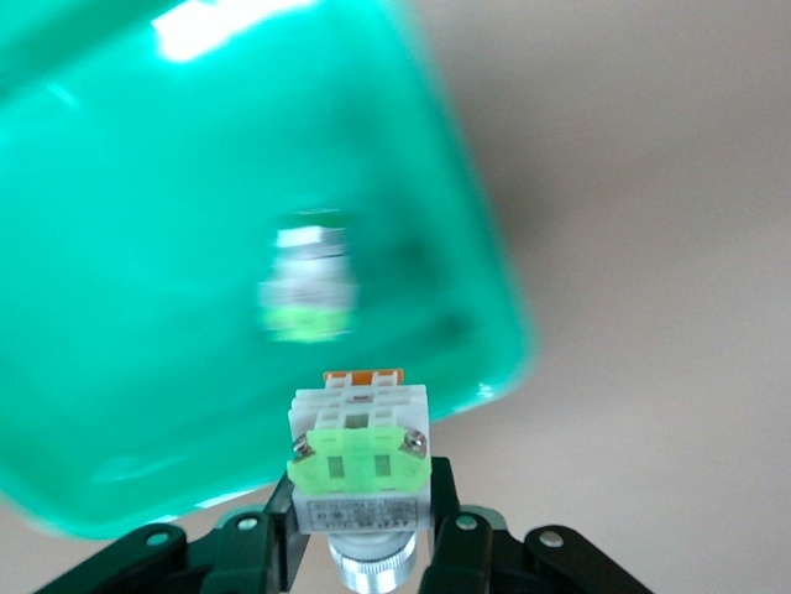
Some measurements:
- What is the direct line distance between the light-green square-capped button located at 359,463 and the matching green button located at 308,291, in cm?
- 16.6 cm
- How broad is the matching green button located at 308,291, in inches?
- 2.1 in
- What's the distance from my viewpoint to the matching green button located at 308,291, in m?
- 0.266 m
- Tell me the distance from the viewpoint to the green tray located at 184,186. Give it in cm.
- 23.9 cm
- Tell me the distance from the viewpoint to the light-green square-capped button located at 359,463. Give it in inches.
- 4.4 in
